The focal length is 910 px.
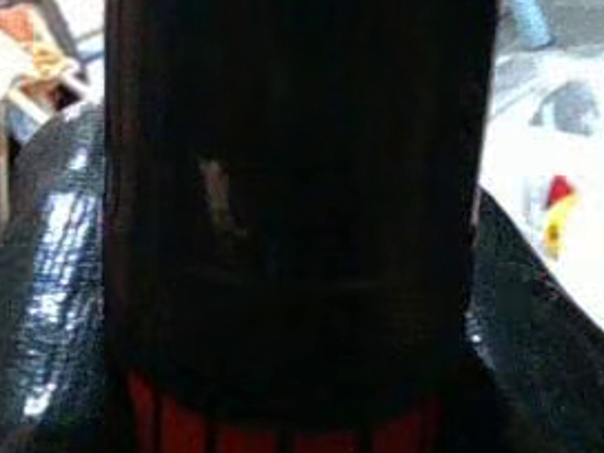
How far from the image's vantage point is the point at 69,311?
0.061m

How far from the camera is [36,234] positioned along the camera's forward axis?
0.216 ft

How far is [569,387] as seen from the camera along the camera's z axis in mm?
64

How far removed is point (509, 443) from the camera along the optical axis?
0.201 feet

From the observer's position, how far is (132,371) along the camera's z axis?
0.060 meters

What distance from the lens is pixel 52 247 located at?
0.065 m
